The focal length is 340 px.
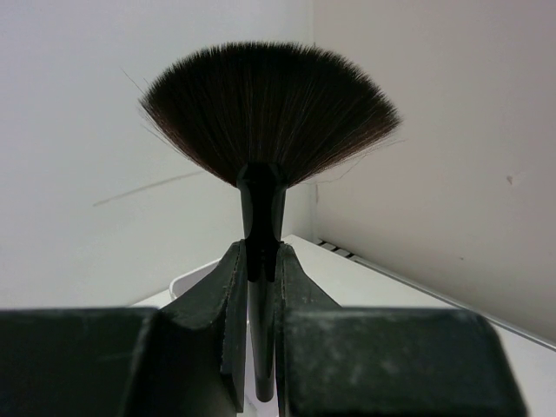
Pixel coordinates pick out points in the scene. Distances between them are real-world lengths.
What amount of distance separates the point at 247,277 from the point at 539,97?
37.2cm

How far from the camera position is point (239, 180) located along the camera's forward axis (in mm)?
118

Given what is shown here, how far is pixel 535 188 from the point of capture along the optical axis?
1.188 feet

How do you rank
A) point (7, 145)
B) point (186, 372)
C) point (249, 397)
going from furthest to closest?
point (7, 145) → point (249, 397) → point (186, 372)

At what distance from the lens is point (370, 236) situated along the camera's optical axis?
1.759 ft

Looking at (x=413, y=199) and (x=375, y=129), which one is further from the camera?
(x=413, y=199)

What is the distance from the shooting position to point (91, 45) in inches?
12.80

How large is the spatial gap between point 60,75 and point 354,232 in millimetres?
439

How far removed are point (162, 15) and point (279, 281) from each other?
0.37 meters

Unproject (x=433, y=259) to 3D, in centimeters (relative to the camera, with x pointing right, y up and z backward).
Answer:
(21.1, -7.0, -46.9)

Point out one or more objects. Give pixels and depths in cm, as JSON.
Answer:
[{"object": "black fan brush", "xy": [269, 113], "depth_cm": 11.1}]

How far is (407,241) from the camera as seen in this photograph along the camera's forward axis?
49.1cm

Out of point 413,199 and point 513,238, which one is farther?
point 413,199

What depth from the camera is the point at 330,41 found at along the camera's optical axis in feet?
1.59

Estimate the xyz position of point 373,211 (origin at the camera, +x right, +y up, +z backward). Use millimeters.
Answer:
(140, -4, -520)

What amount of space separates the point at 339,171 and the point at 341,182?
0.02 metres

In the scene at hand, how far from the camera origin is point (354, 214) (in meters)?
0.55

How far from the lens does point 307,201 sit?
1.949 feet
